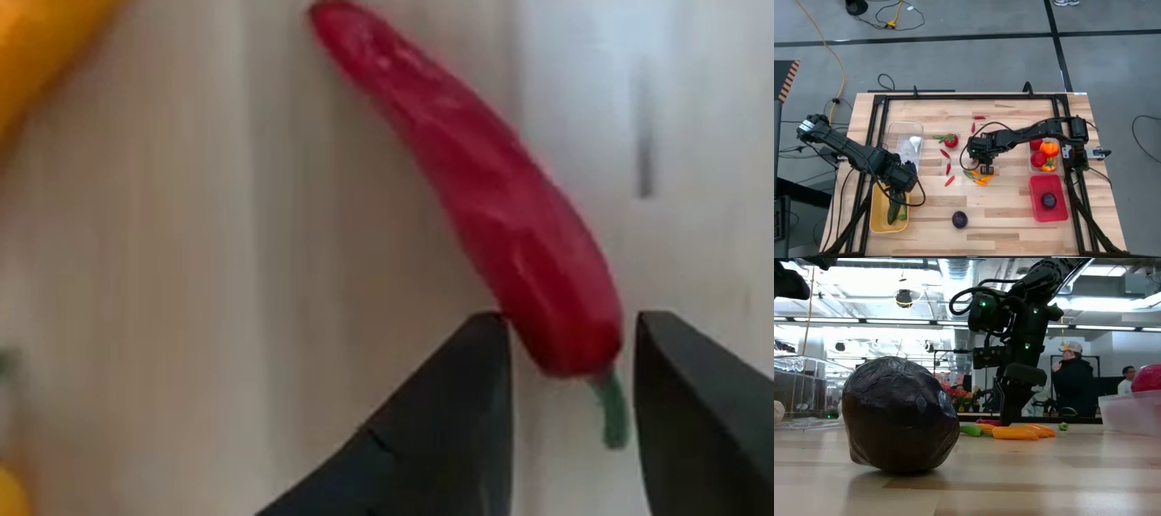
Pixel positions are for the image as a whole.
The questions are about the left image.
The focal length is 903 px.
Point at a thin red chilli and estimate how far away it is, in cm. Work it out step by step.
Location: (474, 176)
Edge pixels: (455, 232), (545, 171)
Span in the image = √((545 − 455)² + (232 − 171)²) = 109 px
Physical span ≈ 1.3 cm
Distance = focal length × physical span ÷ span in the image = 903 × 1.3 ÷ 109 = 10.8 cm
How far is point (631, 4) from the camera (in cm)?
11.4
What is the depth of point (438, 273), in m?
0.115
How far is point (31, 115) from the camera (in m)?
0.109
